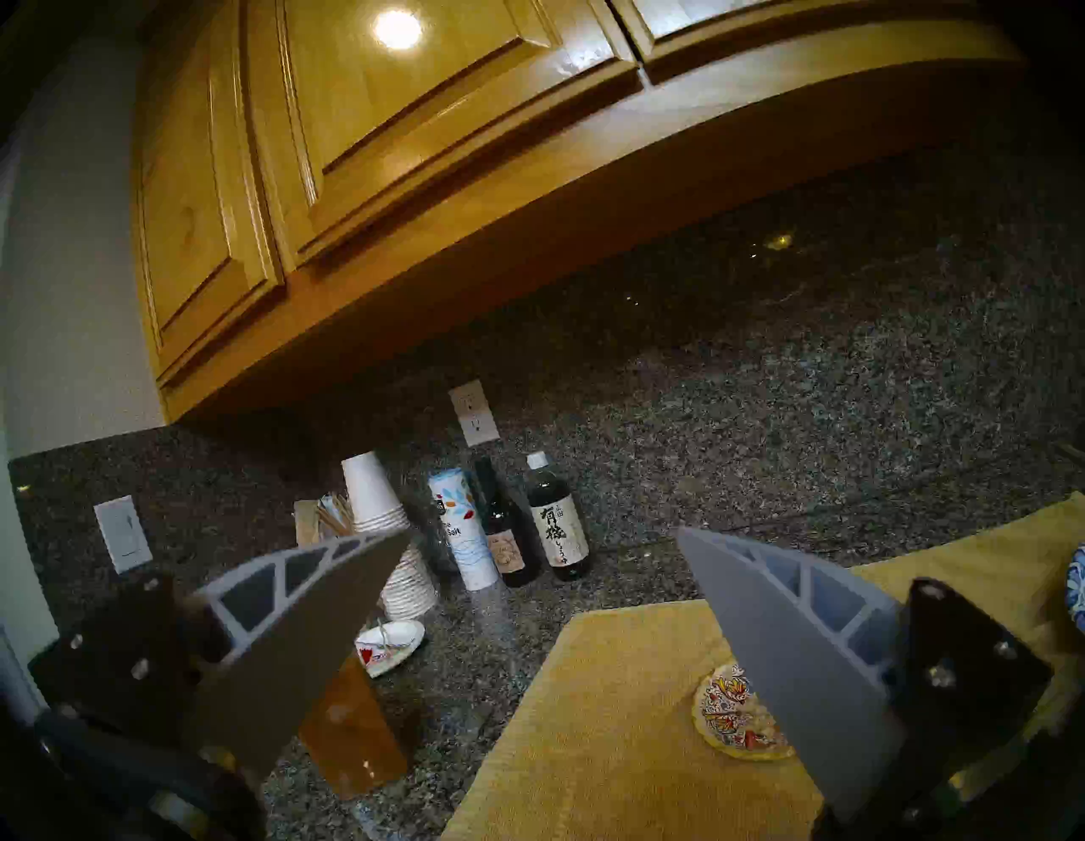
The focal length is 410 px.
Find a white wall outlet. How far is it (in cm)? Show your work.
Pixel: (472, 410)
Edge pixels: (463, 384), (483, 441)
Span in the image = √((483 - 463)² + (441 - 384)²) = 60 px
Physical span ≈ 10.8 cm
Distance = focal length × physical span / span in the image = 410 × 10.8 / 60 = 73.8 cm
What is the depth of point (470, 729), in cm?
37.1
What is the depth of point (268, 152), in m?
0.444
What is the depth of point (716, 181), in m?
0.437
